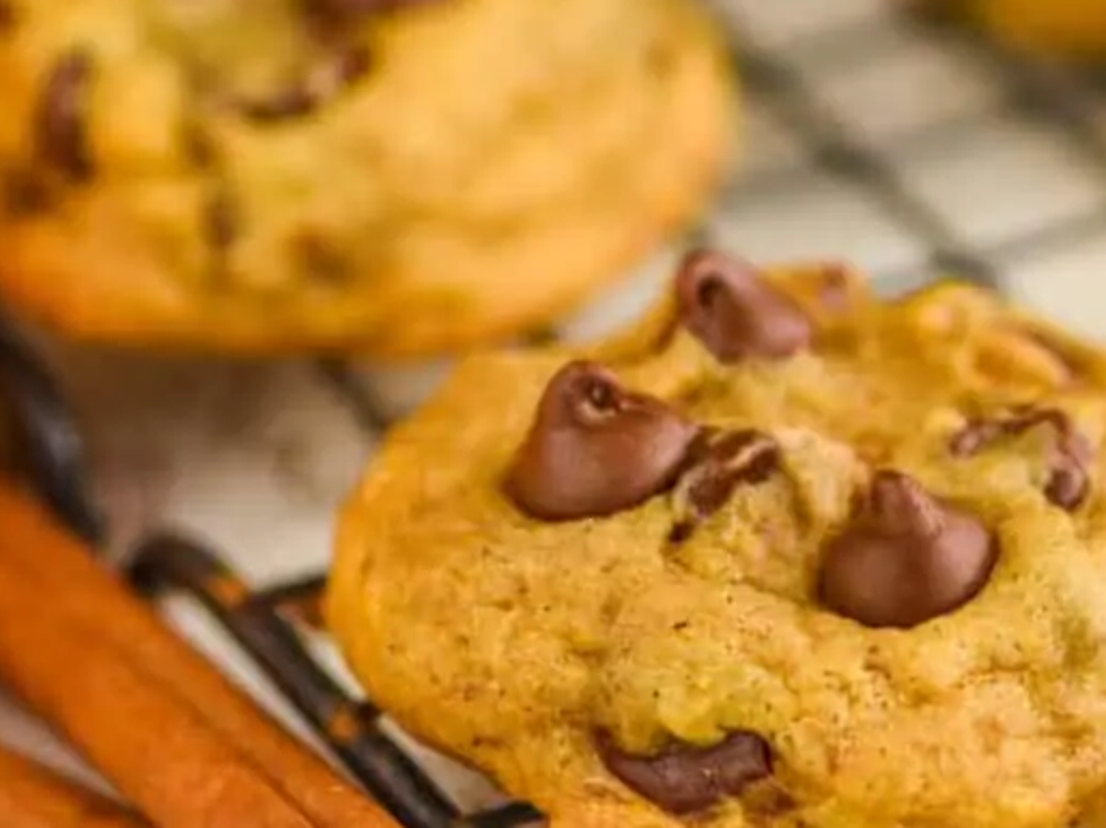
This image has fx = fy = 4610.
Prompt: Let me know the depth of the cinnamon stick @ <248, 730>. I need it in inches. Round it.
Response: 12 inches

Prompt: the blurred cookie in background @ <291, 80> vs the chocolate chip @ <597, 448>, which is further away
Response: the blurred cookie in background

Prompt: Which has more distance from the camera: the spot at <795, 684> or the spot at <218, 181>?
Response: the spot at <218, 181>

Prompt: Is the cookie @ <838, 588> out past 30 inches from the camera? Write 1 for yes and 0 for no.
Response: 0

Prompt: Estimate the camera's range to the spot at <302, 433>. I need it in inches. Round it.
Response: 14 inches

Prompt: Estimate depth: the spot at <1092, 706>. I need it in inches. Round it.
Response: 11 inches

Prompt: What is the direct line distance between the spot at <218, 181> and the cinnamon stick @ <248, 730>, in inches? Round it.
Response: 2 inches

